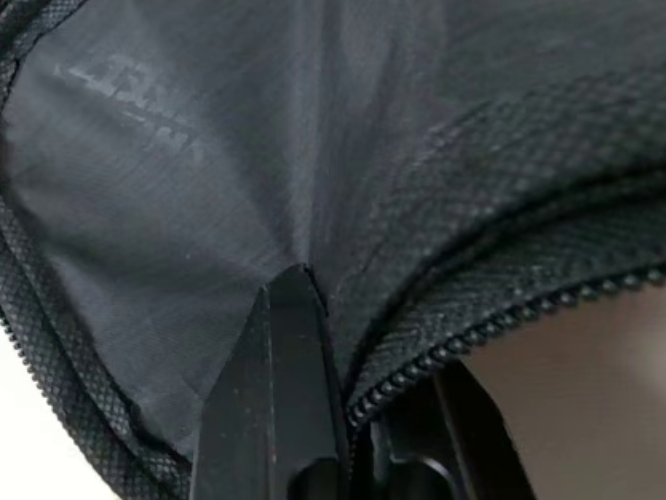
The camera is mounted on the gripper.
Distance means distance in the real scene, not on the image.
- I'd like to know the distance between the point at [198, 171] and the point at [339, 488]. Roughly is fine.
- About 6 cm
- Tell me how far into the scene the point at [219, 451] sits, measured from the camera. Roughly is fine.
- About 6 cm
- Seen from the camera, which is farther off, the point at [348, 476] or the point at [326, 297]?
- The point at [326, 297]
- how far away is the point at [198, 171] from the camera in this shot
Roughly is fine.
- About 10 cm
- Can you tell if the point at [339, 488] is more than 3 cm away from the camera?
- Yes
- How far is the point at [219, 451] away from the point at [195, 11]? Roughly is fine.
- About 8 cm
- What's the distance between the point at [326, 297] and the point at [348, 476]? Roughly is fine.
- About 3 cm
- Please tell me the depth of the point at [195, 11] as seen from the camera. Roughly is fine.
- About 11 cm
